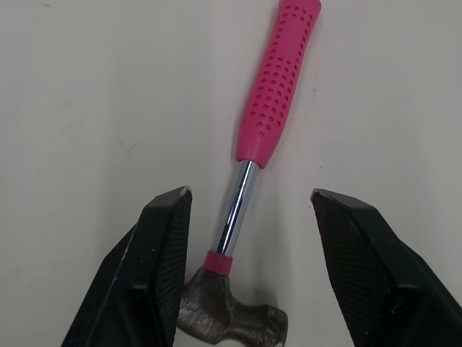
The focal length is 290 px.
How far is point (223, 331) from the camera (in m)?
0.11
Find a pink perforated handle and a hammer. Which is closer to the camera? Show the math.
Pink perforated handle: at (265, 115), depth: about 13.7 cm
Hammer: at (214, 317), depth: about 10.9 cm
Depths: 10.9 < 13.7
Closer to the camera: hammer
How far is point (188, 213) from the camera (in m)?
0.10
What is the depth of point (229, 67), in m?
0.15
